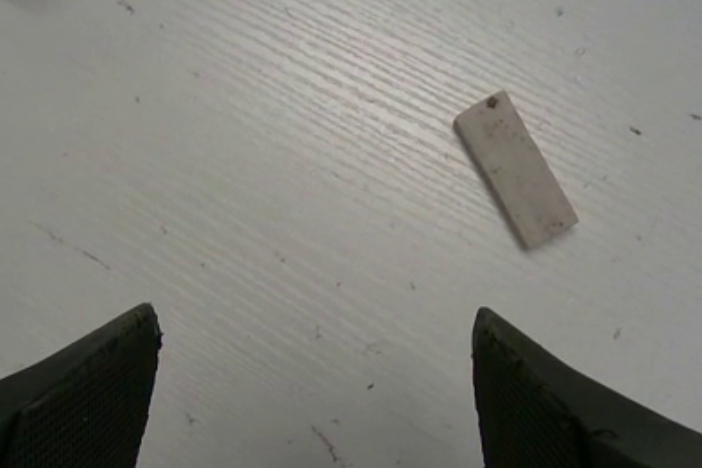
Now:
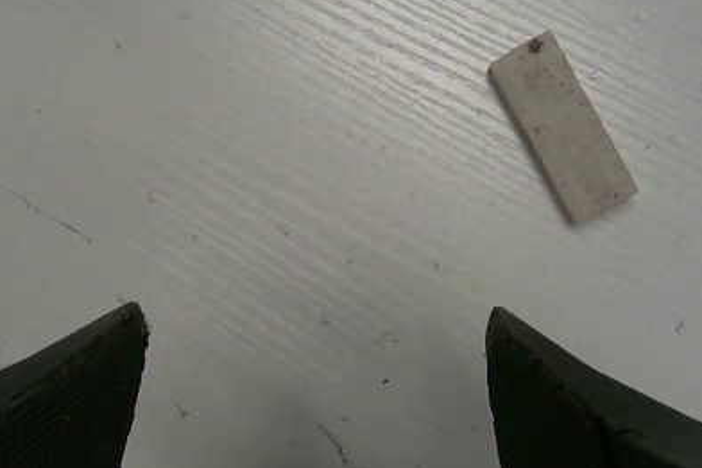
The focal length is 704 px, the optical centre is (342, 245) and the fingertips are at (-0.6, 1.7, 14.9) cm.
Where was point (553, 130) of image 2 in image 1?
[508, 171]
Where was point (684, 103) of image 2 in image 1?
[614, 149]
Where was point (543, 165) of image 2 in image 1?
[501, 200]
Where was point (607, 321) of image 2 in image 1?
[557, 331]
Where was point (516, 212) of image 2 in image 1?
[479, 240]
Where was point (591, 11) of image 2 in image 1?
[537, 74]
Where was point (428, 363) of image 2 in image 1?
[407, 370]
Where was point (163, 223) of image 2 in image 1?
[175, 252]
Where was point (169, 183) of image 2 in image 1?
[180, 217]
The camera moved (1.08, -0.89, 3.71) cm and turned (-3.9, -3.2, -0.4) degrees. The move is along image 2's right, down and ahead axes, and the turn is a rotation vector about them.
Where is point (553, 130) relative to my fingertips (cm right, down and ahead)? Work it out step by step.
Same point in image 1: (508, 171)
Lens distortion: small
With the camera's turn undone = (508, 171) rotated by (3.9, 3.2, 0.4) degrees = (553, 122)
Shift in y = 122 - 130 = -8 px, too small to triangulate
Depth by eye ≈ 20.4 cm
Right of the camera = (x - centre x) * depth / focal length = (553 - 342) * 20.4 / 704 = 6.1 cm
Down from the camera = (y - centre y) * depth / focal length = (130 - 245) * 20.4 / 704 = -3.3 cm
Offset = (right, down, depth) - fingertips = (6.1, -3.3, 20.4) - (-0.6, 1.7, 14.9) = (6.7, -5.0, 5.5) cm
Between the fingers? no
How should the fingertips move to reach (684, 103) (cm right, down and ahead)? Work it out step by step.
Same point in image 1: (614, 149)
Lens distortion: small, but the parallax is too slight for a reliable depth
Depth by eye ≈ 20.9 cm
Right of the camera ≈ 10.3 cm
Down from the camera ≈ -4.3 cm
Offset = (right, down, depth) - fingertips = (10.3, -4.3, 20.9) - (-0.6, 1.7, 14.9) = (10.9, -6.0, 6.0) cm
Between the fingers? no
